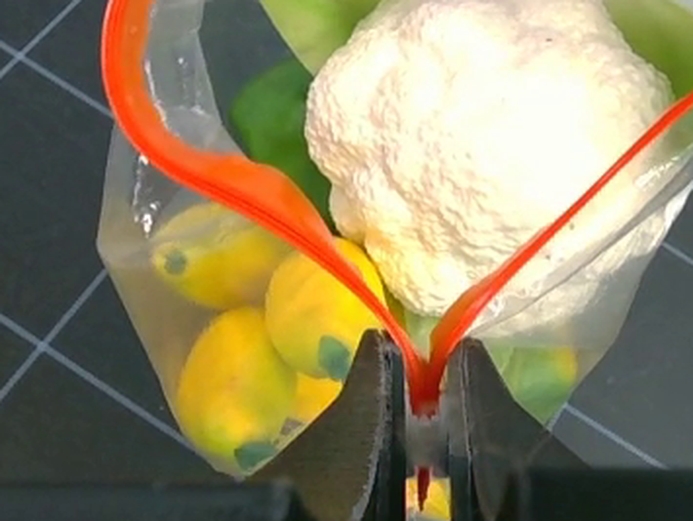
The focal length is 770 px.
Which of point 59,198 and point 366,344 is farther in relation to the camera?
point 59,198

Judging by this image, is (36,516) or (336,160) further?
(336,160)

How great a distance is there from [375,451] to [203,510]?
0.055m

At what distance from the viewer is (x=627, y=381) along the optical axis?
1.190ft

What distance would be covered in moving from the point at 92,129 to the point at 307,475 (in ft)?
1.155

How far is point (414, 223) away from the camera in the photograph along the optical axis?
21.2cm

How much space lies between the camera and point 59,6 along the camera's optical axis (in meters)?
0.423

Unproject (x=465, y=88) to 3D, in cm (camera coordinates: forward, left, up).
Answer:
(20.2, -3.2, 4.6)

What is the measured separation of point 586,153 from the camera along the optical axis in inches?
7.60

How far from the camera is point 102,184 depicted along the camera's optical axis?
0.388 metres

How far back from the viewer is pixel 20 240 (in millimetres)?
380

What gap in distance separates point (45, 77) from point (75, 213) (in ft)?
0.256

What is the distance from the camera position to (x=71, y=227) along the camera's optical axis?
0.382 m

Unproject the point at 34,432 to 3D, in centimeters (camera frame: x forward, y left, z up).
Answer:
(35.1, 13.4, -7.5)

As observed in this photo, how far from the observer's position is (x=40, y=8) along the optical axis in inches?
16.62

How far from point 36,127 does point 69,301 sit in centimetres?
9.3

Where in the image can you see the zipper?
(118, 20)

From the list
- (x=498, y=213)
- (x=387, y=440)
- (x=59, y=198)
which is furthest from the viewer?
(x=59, y=198)
